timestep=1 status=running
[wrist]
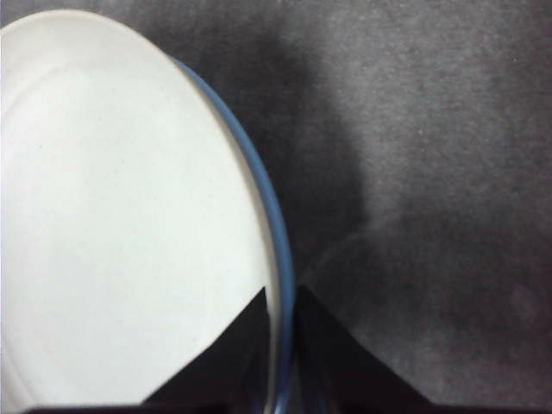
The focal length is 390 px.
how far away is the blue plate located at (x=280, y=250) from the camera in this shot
About 11.2 cm.
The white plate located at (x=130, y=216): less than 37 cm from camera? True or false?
True.
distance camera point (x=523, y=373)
About 11.1 cm.
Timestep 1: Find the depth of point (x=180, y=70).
About 14.6 cm.
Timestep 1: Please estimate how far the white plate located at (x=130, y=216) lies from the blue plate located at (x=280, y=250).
About 8.9 cm.
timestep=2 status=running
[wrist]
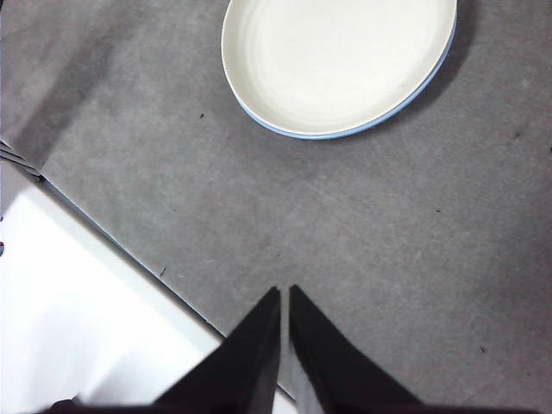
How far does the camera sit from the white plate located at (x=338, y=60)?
About 34.9 cm.
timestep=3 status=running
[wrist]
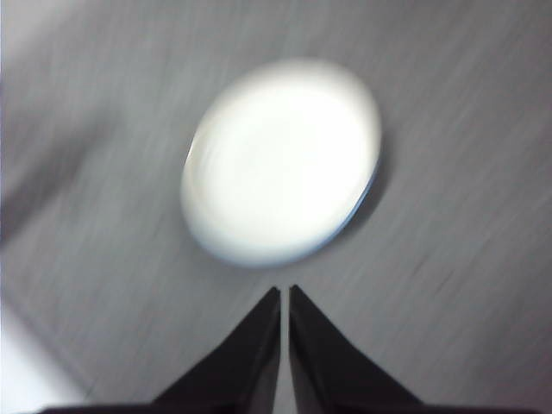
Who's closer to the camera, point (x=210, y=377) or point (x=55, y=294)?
Point (x=210, y=377).
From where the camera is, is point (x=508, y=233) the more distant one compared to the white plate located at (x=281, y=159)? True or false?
False.
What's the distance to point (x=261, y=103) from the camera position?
About 49.1 cm.
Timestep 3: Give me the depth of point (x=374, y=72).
About 49.2 cm.
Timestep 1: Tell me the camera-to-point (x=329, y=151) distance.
About 14.6 cm.
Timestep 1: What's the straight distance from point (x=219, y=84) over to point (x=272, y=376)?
About 12.6 cm.
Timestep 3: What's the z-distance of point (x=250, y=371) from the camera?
About 7.5 cm.
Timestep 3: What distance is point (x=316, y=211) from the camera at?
About 39.4 cm.
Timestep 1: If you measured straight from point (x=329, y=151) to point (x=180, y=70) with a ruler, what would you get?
About 6.4 cm.
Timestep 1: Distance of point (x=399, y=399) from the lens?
About 6.7 cm.
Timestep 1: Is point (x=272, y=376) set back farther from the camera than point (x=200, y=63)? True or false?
False.
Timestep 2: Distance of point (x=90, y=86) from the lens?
About 46.2 cm.
